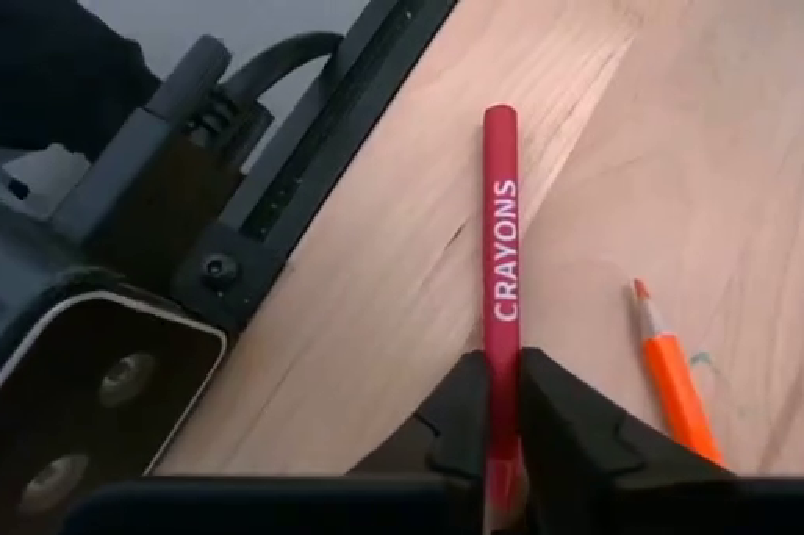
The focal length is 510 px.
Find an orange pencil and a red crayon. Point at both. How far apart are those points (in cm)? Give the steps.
Orange pencil: at (671, 390), depth ≈ 9.6 cm
Red crayon: at (499, 249), depth ≈ 9.9 cm
Difference in the image plane ≈ 4.2 cm
Depth difference = 9.9 − 9.6 = 0.3 cm
Total distance = √(difference in the image plane² + depth difference²) = √(4.2² + 0.3²) = 4.2 cm
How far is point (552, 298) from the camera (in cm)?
10.2
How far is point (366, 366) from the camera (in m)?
0.10
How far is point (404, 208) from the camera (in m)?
0.10
